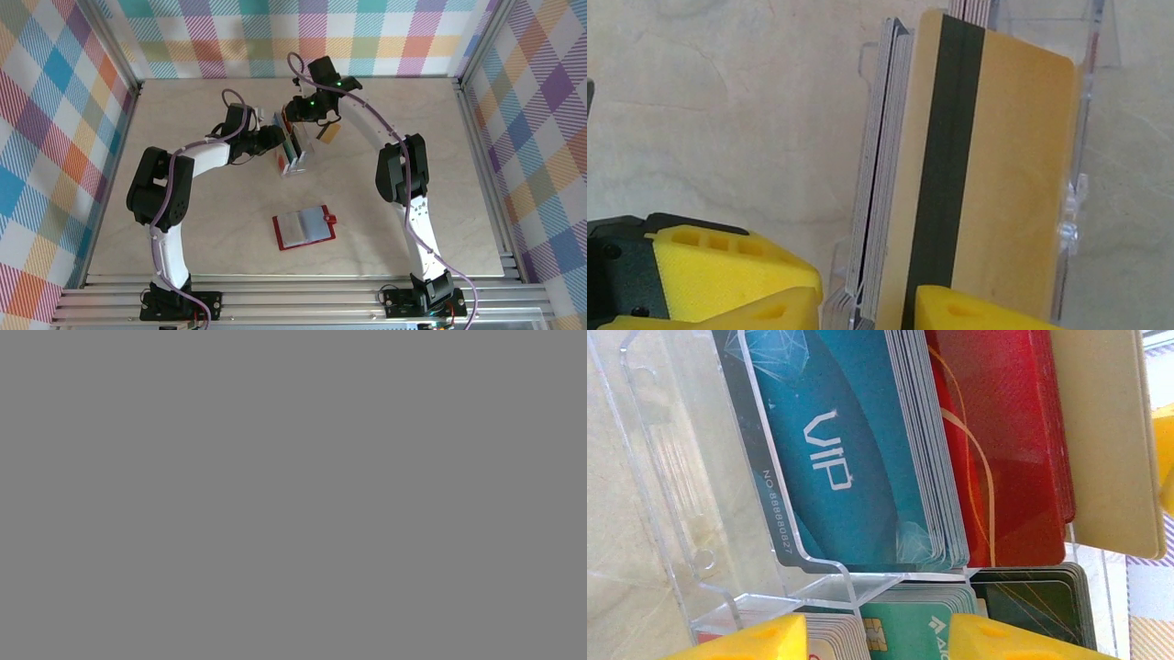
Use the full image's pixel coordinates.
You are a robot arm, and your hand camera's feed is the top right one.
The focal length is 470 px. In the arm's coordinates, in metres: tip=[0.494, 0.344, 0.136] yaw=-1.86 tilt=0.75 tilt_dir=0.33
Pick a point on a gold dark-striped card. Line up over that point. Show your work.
Gold dark-striped card: at (1005, 168)
Spot straight below the gripper: (876, 305)
Gap right in the picture ≈ 0.024 m
Gap up in the picture ≈ 0.029 m
Picture right, in the arm's axes = (cos(yaw), sin(yaw)) = (cos(-1.86), sin(-1.86)) = (-0.285, -0.958)
Picture up, in the arm's axes = (-sin(yaw), cos(yaw)) = (0.958, -0.285)
Move = gap right × picture right + gap up × picture up = 0.024 × (-0.285, -0.958) + 0.029 × (0.958, -0.285) = (0.021, -0.031) m
New position = tip + move = (0.494, 0.344) + (0.021, -0.031) = (0.515, 0.313) m
Distance to move = √(0.021² + (-0.031)²) = 0.037 m
Lined up already (within 0.02 m)? 0.037 ≥ 0.02, so no
